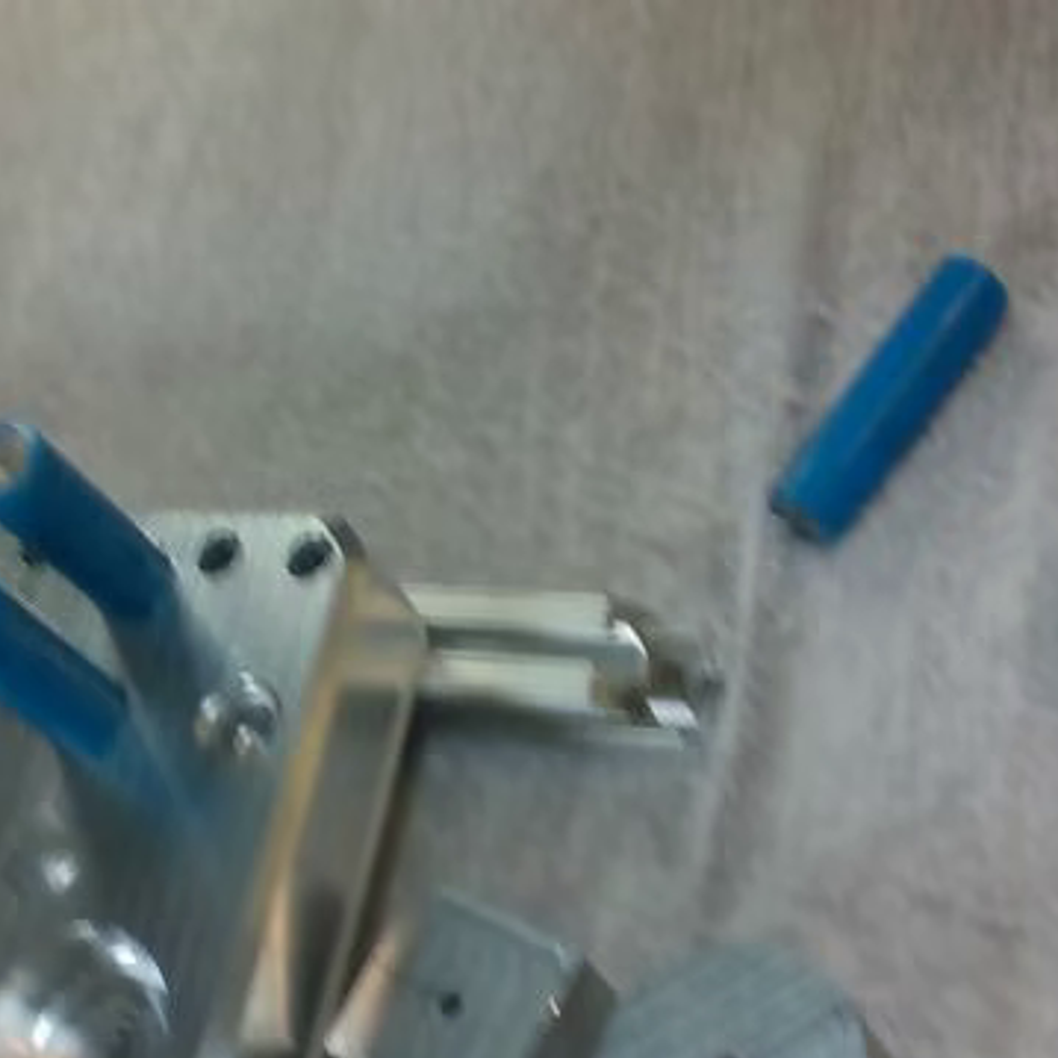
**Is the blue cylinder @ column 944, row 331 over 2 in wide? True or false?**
false

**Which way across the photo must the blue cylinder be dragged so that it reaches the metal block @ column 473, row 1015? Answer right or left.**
left

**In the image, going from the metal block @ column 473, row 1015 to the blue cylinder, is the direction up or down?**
up

